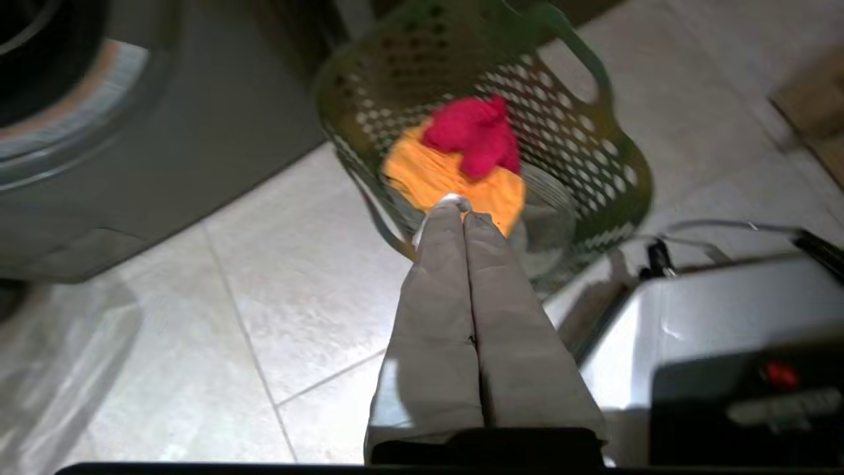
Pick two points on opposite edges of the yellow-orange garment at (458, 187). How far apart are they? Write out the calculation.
Physical span ≈ 22.7 cm
Edges: (391, 151), (517, 218)
Apparent span = √((517 − 391)² + (218 − 151)²) = 143 px
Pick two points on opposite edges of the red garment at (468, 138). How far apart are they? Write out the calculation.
Physical span ≈ 13.2 cm
Edges: (426, 145), (512, 132)
Apparent span = √((512 − 426)² + (145 − 132)²) = 87 px
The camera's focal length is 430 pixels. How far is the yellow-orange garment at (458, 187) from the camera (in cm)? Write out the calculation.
Depth = focal length × physical span / apparent span = 430 × 22.7 / 143 = 68.3 cm
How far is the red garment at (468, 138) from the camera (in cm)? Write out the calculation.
Depth = focal length × physical span / apparent span = 430 × 13.2 / 87 = 65.2 cm
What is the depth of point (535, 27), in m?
0.475
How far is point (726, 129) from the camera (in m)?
0.753
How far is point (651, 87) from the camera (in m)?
0.781
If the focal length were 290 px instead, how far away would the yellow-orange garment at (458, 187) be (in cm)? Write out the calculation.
Depth = focal length × physical span / apparent span = 290 × 22.7 / 143 = 46.0 cm
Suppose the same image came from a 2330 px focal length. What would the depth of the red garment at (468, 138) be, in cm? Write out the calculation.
Depth = focal length × physical span / apparent span = 2330 × 13.2 / 87 = 353.5 cm
